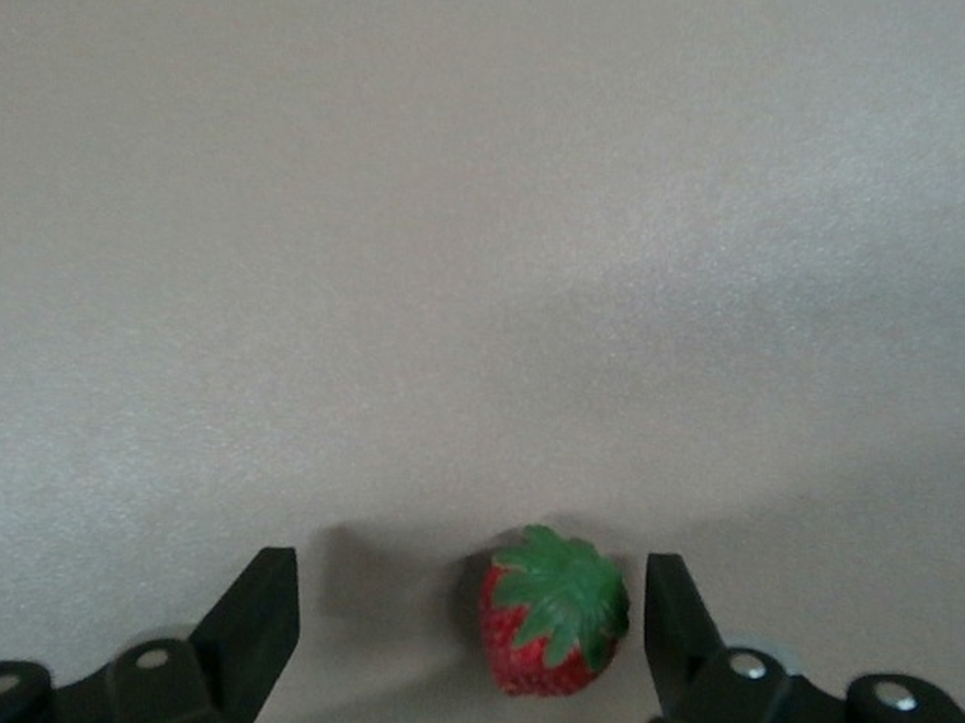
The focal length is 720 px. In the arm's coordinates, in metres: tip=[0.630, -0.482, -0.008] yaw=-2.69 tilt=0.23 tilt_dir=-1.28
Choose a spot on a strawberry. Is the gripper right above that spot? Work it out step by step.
Strawberry: pixel (554, 595)
Spot straight below the gripper: (471, 605)
Gap right in the picture ~ 0.016 m
Gap up in the picture ~ 0.009 m
Picture right, in the arm's axes = (cos(yaw), sin(yaw)) = (cos(-2.69), sin(-2.69)) = (-0.900, -0.436)
Picture up, in the arm's axes = (-sin(yaw), cos(yaw)) = (0.436, -0.900)
Move = gap right * picture right + gap up * picture up = 0.016 * (-0.900, -0.436) + 0.009 * (0.436, -0.900) = (-0.010, -0.015) m
Target = tip + move = (0.630, -0.482) + (-0.010, -0.015) = (0.620, -0.497) m
Length of the move = sqrt((-0.010)**2 + (-0.015)**2) = 0.018 m
Lined up (within 0.02 m)? 0.018 < 0.02, so yes
